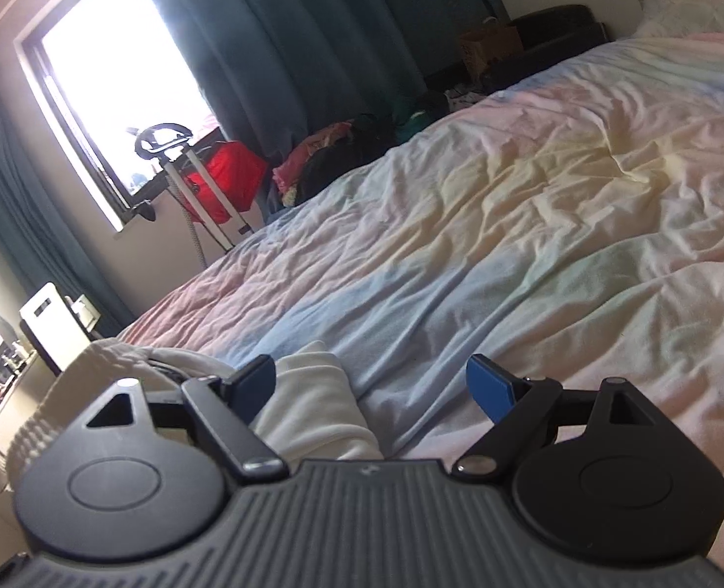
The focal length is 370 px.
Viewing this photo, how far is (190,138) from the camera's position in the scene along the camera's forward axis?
49.86 inches

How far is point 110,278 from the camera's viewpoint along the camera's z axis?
5.798 ft

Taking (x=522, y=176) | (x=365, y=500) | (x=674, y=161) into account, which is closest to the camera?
(x=365, y=500)

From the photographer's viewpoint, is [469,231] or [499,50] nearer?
[469,231]

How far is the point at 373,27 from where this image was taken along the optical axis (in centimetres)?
138.7

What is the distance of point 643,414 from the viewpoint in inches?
2.52

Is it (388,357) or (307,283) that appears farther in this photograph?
(307,283)

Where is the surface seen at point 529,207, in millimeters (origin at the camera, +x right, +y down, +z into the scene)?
(185, -95, 368)

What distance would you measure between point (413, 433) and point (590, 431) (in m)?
0.20

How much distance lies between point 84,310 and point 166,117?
3.630 feet

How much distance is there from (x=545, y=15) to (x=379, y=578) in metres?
1.87

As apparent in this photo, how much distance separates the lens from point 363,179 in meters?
0.69

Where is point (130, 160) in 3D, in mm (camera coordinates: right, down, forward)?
(-1284, -717, 1637)

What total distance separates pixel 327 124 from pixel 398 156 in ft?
3.57

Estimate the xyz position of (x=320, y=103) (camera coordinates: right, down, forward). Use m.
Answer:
(-0.196, -0.870, 1.518)

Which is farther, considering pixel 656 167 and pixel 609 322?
pixel 656 167

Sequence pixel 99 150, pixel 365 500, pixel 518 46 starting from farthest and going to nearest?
1. pixel 99 150
2. pixel 518 46
3. pixel 365 500

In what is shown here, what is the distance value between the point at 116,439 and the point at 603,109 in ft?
2.14

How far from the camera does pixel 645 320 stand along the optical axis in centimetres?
19.6

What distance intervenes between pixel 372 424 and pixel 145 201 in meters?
1.86

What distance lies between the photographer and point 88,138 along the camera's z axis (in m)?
1.49

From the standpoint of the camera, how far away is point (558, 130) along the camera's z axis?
457 mm

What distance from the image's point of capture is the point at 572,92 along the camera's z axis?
0.53 m
